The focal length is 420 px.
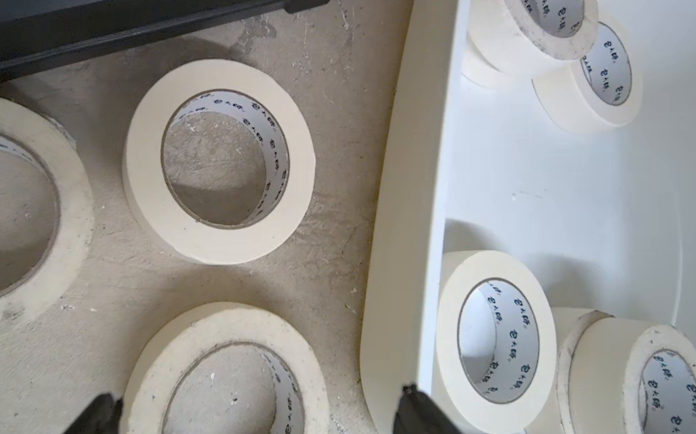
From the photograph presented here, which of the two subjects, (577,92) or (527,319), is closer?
(527,319)

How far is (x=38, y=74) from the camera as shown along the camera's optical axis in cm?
21.4

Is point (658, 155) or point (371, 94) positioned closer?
point (371, 94)

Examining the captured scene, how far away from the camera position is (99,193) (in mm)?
229

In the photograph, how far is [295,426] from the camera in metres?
0.256

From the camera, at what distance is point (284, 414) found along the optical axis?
268 millimetres

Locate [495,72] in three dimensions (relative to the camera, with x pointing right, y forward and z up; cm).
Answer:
(11.9, 37.6, 11.6)

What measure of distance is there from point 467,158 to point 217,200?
0.746 ft

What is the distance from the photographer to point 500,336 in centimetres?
38.1

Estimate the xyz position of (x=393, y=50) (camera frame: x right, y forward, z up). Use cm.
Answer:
(3.7, 36.6, 13.5)

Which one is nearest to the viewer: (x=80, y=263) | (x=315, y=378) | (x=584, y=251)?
(x=80, y=263)

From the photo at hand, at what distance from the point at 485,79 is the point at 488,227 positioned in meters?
0.123

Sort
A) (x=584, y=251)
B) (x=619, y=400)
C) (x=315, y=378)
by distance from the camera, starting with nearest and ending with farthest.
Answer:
(x=315, y=378) → (x=619, y=400) → (x=584, y=251)

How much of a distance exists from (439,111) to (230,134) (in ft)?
0.443

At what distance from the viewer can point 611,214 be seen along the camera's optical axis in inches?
19.32

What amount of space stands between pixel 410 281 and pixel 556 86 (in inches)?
11.27

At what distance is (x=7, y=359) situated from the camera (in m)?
0.200

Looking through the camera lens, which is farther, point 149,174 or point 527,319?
point 527,319

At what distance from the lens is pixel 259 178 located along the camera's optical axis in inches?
11.31

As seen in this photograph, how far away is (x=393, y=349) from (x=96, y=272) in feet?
0.580

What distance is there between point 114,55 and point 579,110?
0.409 m

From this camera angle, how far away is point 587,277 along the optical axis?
1.506ft

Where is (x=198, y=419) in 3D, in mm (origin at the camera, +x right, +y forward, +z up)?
(-92, 253, -115)
